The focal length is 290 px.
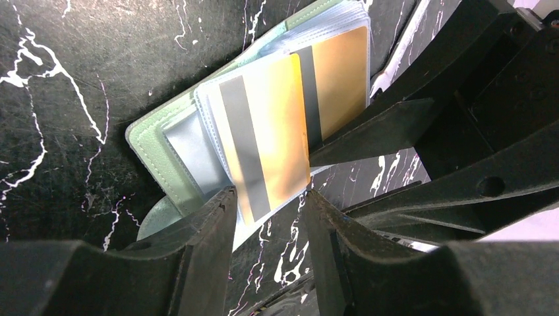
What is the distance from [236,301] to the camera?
0.209 m

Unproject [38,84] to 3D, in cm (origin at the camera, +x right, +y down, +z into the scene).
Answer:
(-7.6, -2.5, 9.0)

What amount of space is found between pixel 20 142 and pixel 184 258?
0.242ft

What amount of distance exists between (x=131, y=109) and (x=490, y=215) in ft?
0.572

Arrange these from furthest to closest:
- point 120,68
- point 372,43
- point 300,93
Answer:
point 372,43, point 300,93, point 120,68

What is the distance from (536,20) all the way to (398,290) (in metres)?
0.144

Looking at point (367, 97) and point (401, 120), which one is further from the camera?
point (367, 97)

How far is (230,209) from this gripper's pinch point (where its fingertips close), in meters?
0.029

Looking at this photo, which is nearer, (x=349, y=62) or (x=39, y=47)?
(x=39, y=47)

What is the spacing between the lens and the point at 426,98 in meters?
0.152

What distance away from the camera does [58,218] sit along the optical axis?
107 millimetres

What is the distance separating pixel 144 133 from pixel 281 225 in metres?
0.136

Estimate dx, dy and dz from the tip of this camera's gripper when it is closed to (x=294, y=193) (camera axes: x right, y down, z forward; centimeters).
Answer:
(1.6, 0.4, 3.6)

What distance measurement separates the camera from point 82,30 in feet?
0.308

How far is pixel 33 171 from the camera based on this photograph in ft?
0.319

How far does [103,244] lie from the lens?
12.3 cm

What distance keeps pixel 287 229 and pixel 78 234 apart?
14.4cm

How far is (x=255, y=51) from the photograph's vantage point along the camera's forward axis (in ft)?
0.457

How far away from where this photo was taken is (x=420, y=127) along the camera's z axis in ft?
0.568

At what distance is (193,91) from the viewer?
11.7 centimetres

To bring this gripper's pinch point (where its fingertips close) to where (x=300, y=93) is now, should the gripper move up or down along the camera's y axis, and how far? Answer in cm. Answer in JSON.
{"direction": "up", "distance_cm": 5.4}

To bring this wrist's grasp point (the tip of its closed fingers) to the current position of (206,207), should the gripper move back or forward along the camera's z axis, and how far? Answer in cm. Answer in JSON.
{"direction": "back", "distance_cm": 3.8}

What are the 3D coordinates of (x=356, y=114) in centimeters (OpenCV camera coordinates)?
(5.5, -3.1, 19.0)

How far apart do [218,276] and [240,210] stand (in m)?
0.059

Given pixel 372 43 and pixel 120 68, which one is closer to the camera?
pixel 120 68

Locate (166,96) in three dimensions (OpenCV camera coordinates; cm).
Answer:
(-4.6, -2.8, 12.1)

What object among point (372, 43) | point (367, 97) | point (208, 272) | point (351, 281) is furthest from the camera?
point (372, 43)
